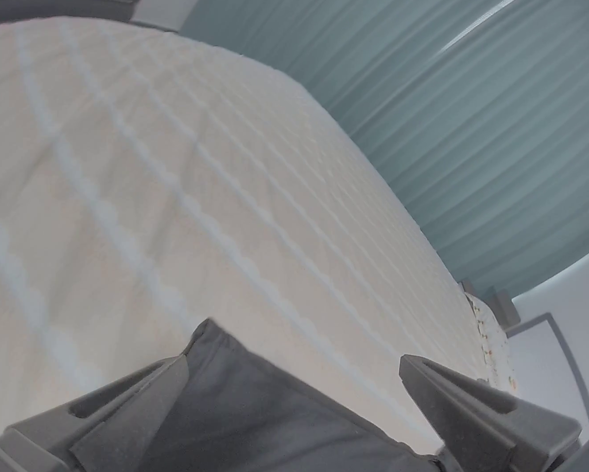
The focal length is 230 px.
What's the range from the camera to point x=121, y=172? 17.3cm
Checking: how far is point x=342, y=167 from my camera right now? 64.0cm
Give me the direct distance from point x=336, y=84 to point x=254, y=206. 135.4cm
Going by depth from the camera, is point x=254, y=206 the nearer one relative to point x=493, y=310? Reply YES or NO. YES
